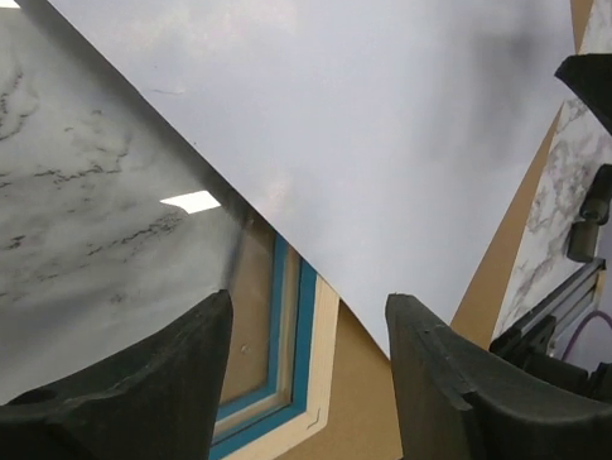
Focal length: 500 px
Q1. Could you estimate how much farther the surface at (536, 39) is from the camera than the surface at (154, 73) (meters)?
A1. 0.182

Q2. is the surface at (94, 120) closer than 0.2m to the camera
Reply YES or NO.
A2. YES

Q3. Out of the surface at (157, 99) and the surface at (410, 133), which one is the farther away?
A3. surface at (410, 133)

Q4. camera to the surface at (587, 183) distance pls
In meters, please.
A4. 0.539

